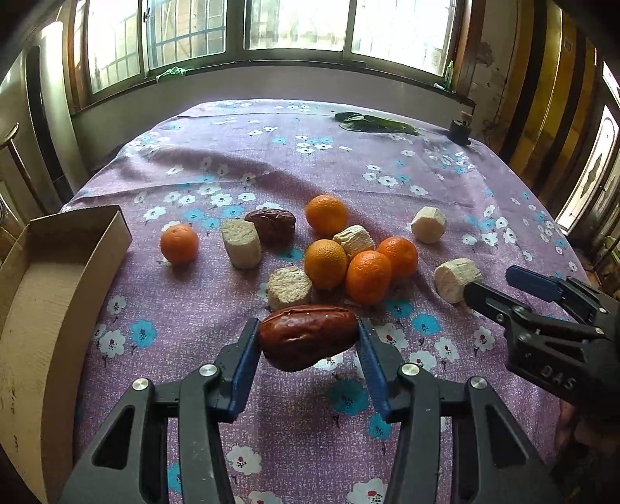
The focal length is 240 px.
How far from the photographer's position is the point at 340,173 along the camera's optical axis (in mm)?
286

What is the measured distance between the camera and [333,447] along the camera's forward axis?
0.334 feet

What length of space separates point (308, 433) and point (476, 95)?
5.399ft

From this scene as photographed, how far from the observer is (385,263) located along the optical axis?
0.504ft

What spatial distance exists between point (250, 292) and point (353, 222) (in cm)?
11.1

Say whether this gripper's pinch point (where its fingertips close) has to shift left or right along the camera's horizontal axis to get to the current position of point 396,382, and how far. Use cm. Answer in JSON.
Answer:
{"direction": "right", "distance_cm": 3.1}

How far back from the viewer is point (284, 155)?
31.0 centimetres

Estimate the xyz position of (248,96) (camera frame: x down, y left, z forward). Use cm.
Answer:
(-88.3, 32.6, 102.2)

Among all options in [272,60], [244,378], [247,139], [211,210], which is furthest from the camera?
[272,60]

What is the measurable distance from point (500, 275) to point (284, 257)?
8.64 inches

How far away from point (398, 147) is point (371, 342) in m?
0.398

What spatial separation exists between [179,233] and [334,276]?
0.125m

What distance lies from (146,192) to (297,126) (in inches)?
11.79

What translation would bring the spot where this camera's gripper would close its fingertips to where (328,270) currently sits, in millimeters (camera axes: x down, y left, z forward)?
(-29, -13, 26)

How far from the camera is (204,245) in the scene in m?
0.195

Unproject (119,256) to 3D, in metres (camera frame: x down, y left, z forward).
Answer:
(-0.005, 0.163, 0.156)

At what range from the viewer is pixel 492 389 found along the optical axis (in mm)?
56

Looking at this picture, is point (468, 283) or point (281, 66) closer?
point (468, 283)

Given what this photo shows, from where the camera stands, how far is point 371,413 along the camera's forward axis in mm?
115

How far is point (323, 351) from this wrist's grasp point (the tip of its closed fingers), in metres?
0.028

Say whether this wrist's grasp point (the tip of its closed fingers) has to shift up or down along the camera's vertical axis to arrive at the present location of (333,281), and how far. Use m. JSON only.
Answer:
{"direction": "up", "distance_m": 0.021}

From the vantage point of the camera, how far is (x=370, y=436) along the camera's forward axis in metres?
0.106

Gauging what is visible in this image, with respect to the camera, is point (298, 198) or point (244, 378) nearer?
point (244, 378)

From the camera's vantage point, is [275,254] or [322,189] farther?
[322,189]

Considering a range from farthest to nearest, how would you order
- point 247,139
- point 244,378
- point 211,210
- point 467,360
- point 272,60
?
point 272,60
point 247,139
point 211,210
point 467,360
point 244,378

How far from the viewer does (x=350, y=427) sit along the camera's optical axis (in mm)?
110

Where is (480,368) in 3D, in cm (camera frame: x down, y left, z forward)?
(8.2, -13.1, 13.4)
